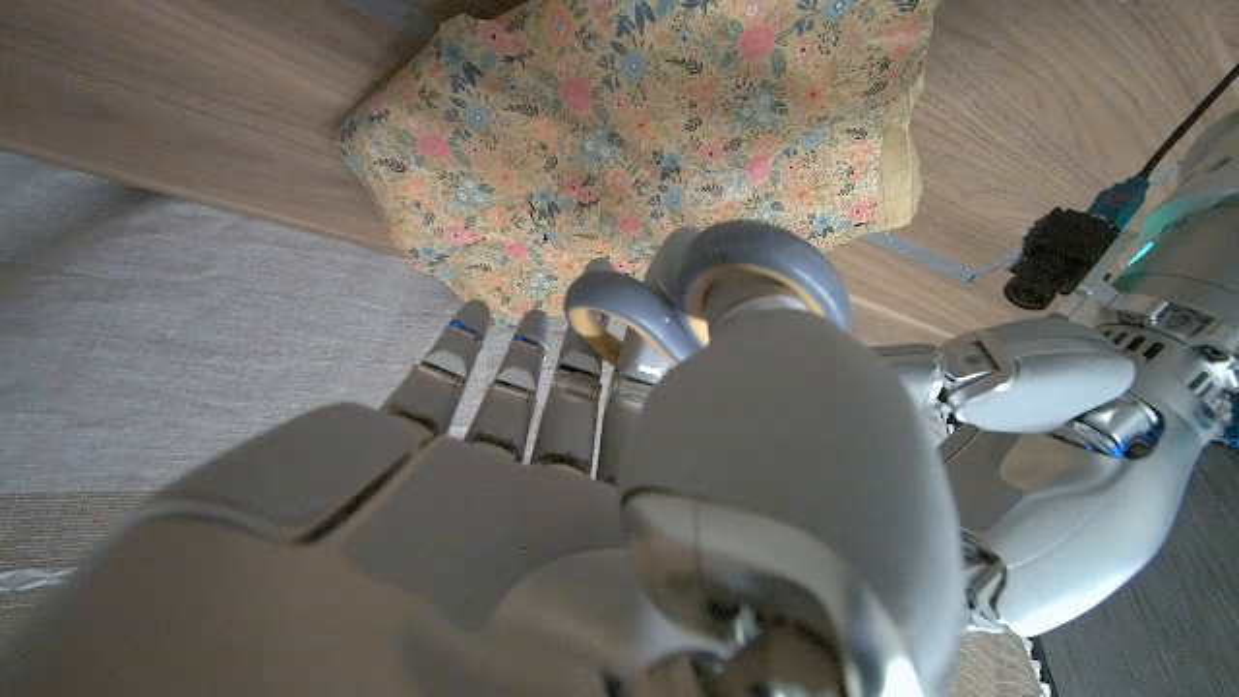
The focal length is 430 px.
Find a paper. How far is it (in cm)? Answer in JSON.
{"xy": [659, 117], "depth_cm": 31.4}
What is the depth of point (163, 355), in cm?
37.2
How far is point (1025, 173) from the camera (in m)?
0.430
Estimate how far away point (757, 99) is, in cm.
29.6
